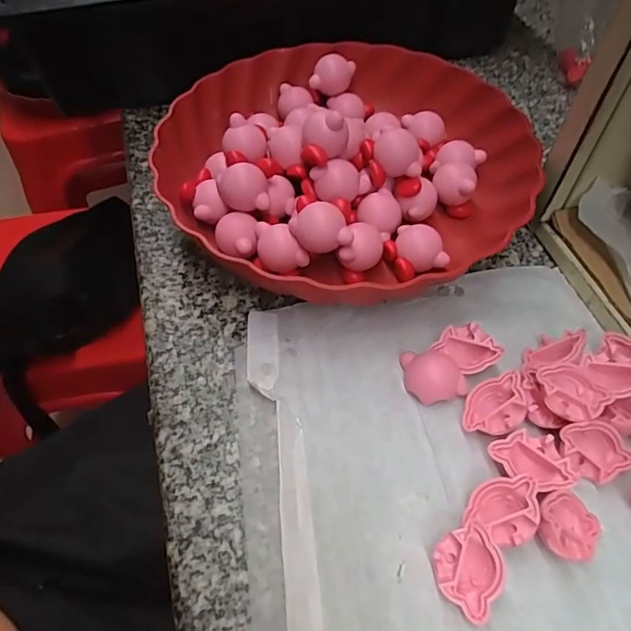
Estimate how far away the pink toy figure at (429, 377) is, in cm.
26.1
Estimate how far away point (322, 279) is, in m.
0.305
